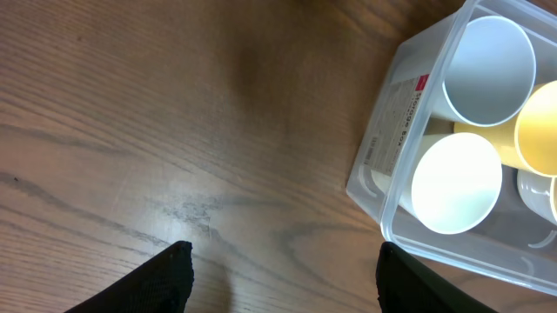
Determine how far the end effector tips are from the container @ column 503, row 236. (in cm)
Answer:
36.0
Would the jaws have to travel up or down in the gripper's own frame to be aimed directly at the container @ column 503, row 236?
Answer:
down
